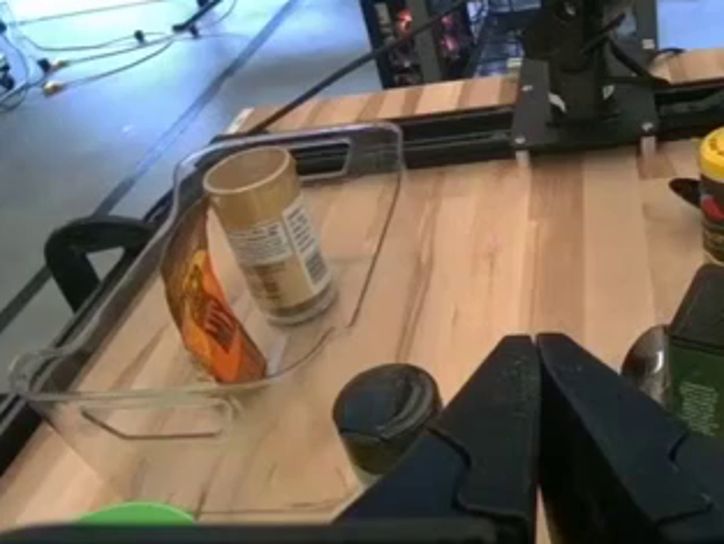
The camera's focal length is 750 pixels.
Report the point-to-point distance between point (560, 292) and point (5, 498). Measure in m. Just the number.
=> 0.365
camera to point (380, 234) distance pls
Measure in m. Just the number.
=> 0.610
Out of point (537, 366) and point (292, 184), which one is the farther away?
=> point (292, 184)
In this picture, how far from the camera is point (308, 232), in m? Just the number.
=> 0.519
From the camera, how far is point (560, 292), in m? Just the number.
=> 0.495
